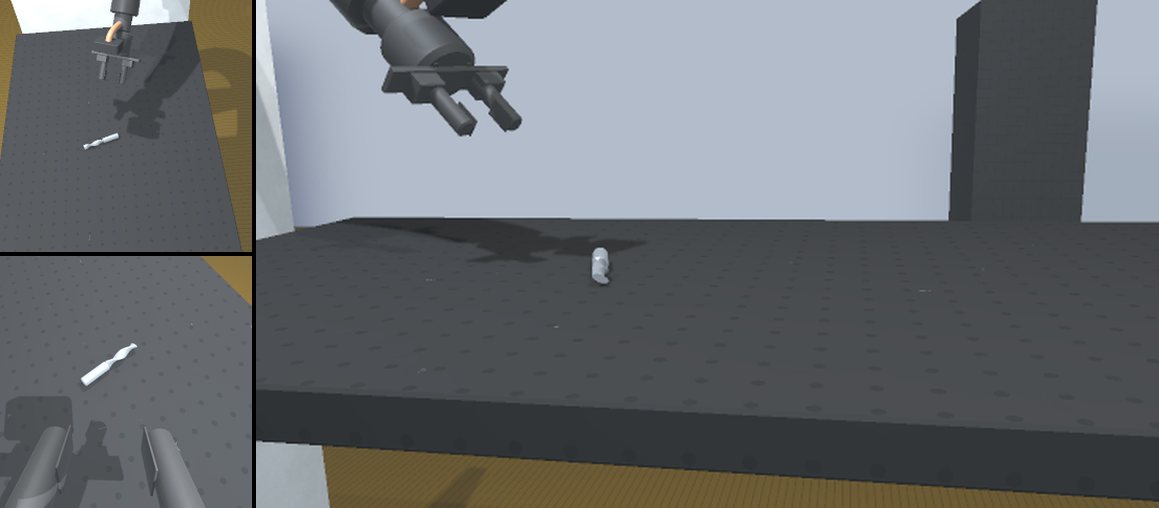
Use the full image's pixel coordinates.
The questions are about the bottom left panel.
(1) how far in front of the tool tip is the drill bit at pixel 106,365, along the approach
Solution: Approx. 5.6in.
